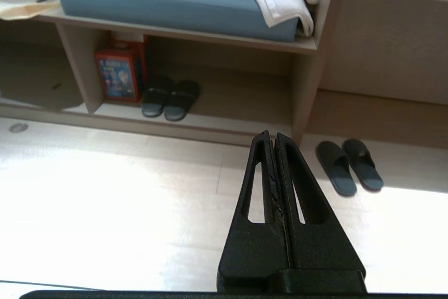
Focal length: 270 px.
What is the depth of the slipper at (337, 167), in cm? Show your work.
True span ≈ 9.7 cm
Edges: (326, 174), (349, 162)
Span in pixels = √((349 - 326)² + (174 - 162)²) = 26 px
Depth = focal length · true span / span in pixels = 270 · 9.7 / 26 = 100.7 cm
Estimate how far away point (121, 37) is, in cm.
104.4
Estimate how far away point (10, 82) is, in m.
1.111
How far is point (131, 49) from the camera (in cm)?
103.6
